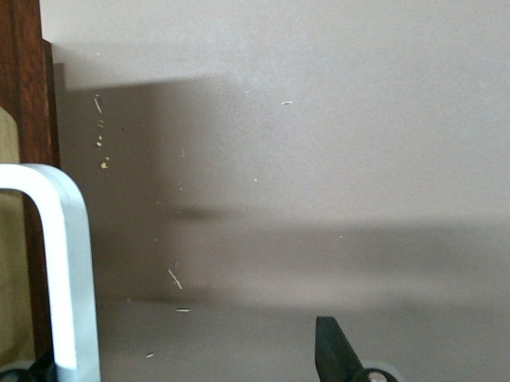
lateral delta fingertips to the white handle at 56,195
left 43mm
